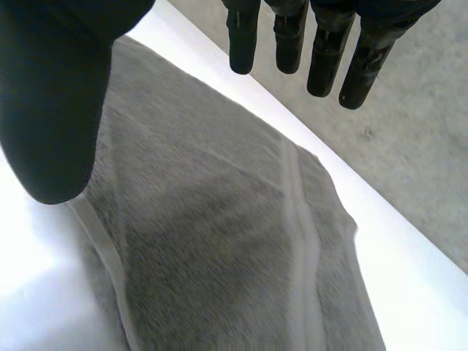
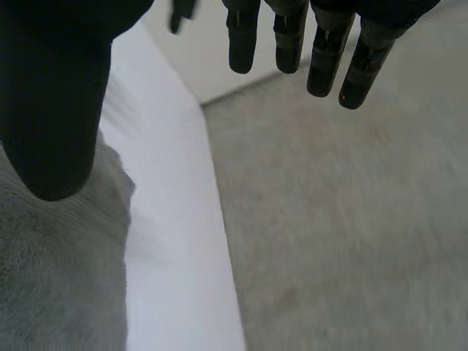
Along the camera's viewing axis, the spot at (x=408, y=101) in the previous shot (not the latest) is 0.533 m out.
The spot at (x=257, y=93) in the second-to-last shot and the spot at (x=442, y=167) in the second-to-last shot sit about 0.394 m from each other.
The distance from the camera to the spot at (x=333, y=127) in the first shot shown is 0.622 m.
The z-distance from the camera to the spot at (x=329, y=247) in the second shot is 0.583 m.
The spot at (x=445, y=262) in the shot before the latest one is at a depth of 0.508 m.
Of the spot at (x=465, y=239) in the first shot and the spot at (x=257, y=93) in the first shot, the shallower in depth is the spot at (x=465, y=239) in the first shot.
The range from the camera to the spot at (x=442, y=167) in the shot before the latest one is 0.516 m.
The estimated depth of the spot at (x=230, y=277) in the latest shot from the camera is 0.612 m.
